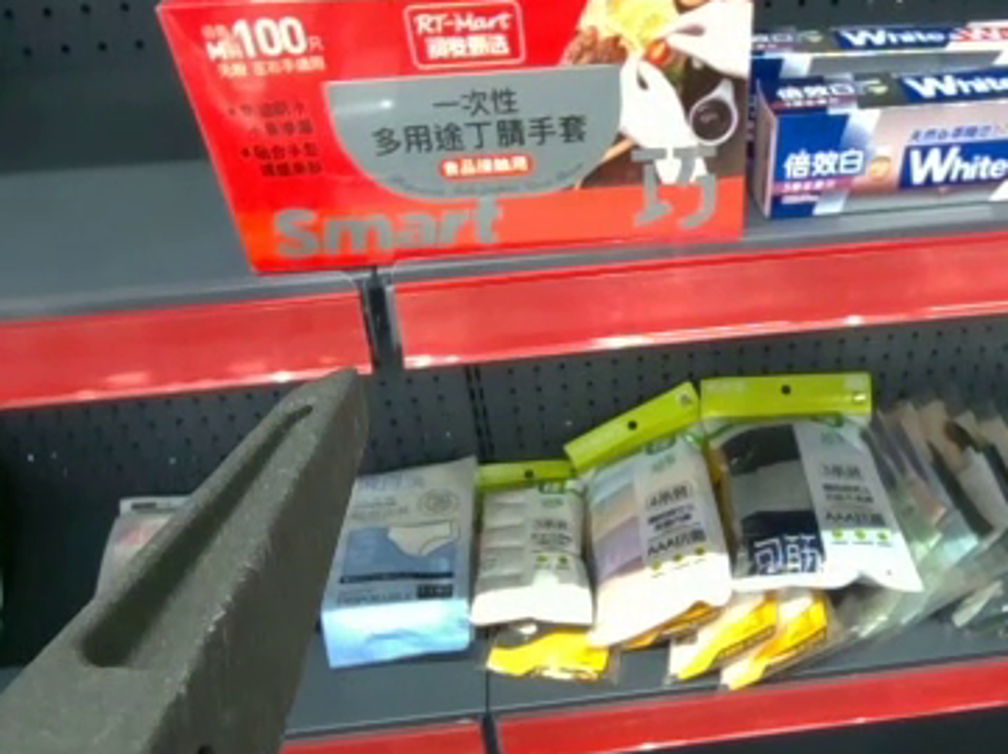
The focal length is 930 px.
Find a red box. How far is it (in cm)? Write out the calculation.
Position in the image: (464, 96)
Edges: (200, 118), (746, 82)
Size in pixels = sqrt((746 - 200)**2 + (118 - 82)**2) = 547 px
Actual size ~ 22.5 cm
Distance from the camera = focal length * actual size / size in pixels = 930 * 22.5 / 547 = 38.3 cm
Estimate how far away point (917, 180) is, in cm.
44.1
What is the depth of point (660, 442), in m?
0.813
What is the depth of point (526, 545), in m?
0.769
